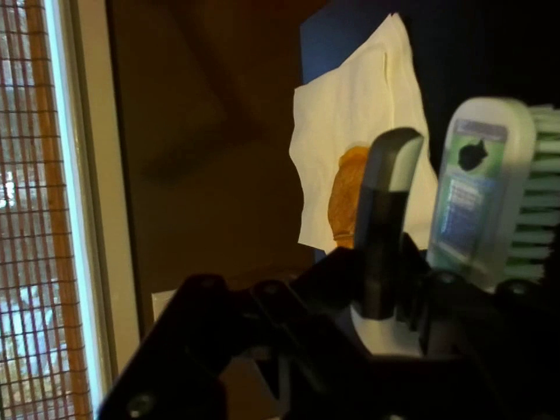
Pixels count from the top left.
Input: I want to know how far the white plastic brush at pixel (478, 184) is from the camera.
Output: about 148 mm
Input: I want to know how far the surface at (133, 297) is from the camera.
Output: about 946 mm
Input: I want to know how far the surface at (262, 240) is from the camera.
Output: about 1059 mm
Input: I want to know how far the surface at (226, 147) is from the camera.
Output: about 1006 mm
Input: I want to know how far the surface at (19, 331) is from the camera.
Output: about 923 mm
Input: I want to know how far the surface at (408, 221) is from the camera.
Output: about 312 mm
